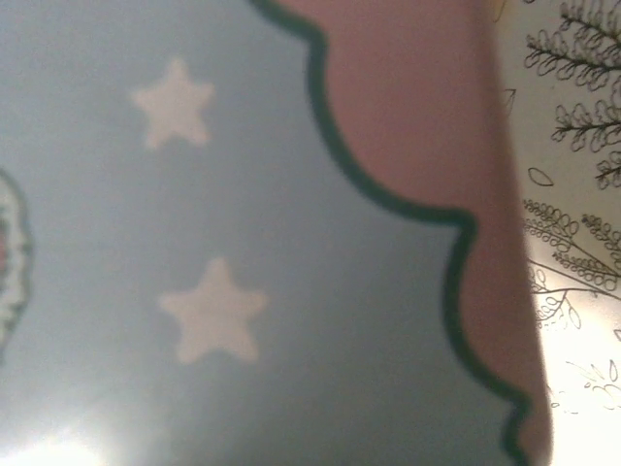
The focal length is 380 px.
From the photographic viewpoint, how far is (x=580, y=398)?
9.0 centimetres

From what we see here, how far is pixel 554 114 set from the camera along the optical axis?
0.253 ft

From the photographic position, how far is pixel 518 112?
86 millimetres

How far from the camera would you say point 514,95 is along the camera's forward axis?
3.38 inches

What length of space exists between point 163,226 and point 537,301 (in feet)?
0.31

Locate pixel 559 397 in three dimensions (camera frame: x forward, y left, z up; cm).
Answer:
(9.7, -6.4, -4.3)

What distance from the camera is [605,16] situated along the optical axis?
6.4 centimetres

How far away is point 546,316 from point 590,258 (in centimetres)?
2.3

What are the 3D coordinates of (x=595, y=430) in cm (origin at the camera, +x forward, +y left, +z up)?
(8.9, -6.7, -4.7)

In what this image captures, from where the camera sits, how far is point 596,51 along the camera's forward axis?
0.07 metres

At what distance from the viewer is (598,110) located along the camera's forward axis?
6.8cm

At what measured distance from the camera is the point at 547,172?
0.08 metres

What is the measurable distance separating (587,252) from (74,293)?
9.0 centimetres

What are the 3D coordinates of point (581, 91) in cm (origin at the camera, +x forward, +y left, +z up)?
(7.0, -5.0, 2.6)

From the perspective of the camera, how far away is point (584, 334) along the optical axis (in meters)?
0.08
